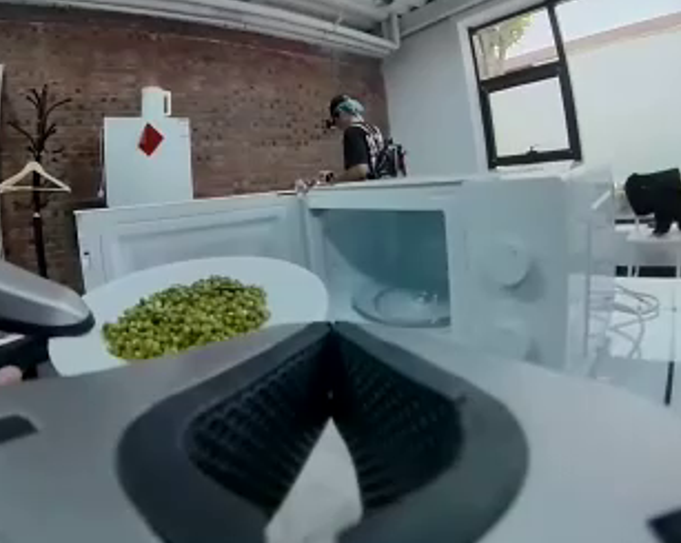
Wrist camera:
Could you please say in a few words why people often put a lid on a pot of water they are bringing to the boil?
To keep the heat in
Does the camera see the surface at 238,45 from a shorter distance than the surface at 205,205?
No.
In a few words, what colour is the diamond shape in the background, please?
Bright red
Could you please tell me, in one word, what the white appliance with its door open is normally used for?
Heating
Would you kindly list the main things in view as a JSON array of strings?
["microwave", "plate of small green pieces", "person", "brick wall", "window", "coat rack", "clothes hanger", "white jug", "gripper"]
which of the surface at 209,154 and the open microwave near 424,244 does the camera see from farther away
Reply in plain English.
The surface at 209,154 is more distant.
